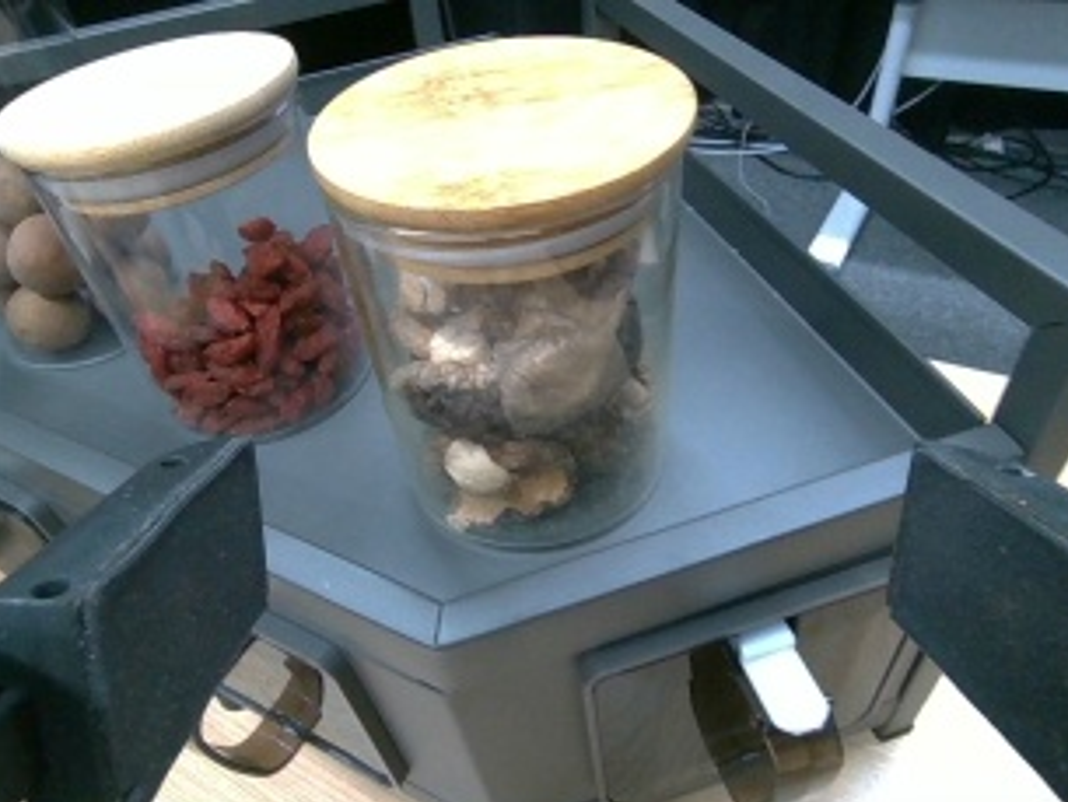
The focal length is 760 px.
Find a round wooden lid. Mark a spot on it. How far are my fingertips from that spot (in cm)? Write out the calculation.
Where the fingertips would meet: at (570, 464), depth ~ 11.2 cm
Round wooden lid: at (512, 131), depth ~ 12.6 cm
Ahead = object depth - fingertip depth = 12.6 - 11.2 = 1.4 cm
Right of the fingertips ~ -0.8 cm
Down from the fingertips ~ -5.4 cm
Distance = sqrt(ahead**2 + right**2 + down**2) = sqrt(1.4**2 + (-0.8)**2 + (-5.4)**2) = 5.6 cm
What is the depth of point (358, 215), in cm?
12.0
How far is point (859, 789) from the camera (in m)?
0.24
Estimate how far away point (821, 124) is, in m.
0.18
